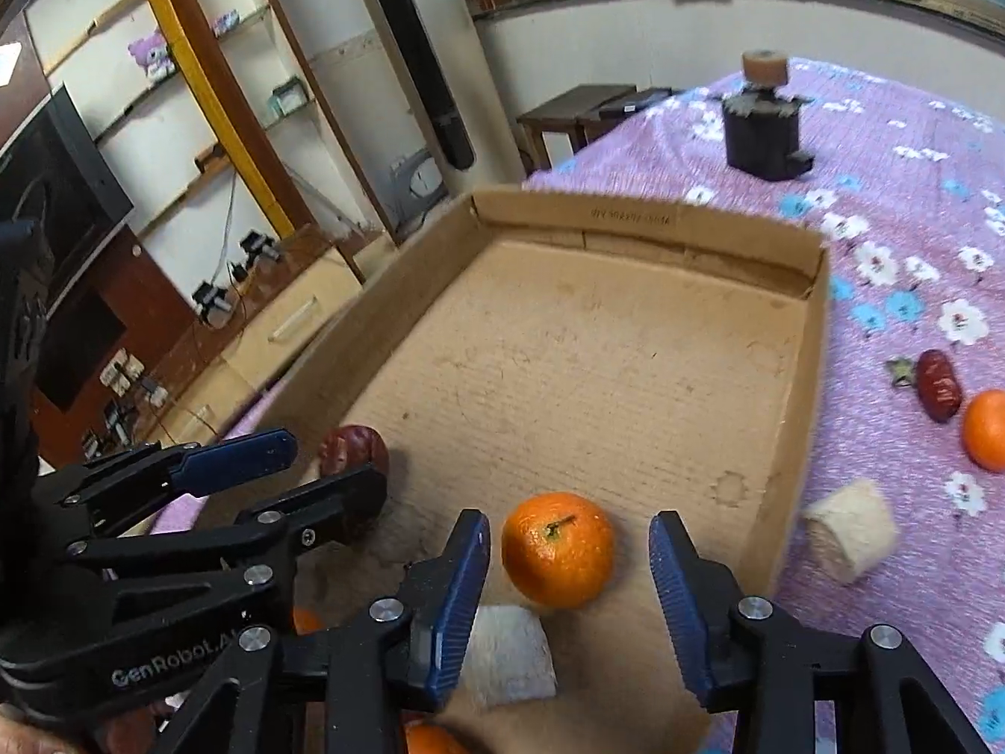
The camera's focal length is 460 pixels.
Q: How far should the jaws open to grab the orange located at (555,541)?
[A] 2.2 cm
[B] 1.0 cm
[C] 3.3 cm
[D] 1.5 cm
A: C
